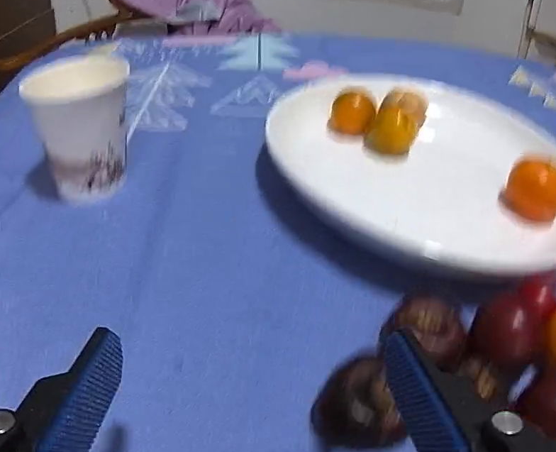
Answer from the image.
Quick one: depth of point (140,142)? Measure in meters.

0.343 m

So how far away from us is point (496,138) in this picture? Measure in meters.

0.361 m

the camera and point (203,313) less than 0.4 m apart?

yes

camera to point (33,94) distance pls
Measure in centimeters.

23.8 cm

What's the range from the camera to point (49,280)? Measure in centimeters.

21.6 cm

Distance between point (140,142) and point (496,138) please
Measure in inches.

12.4 in

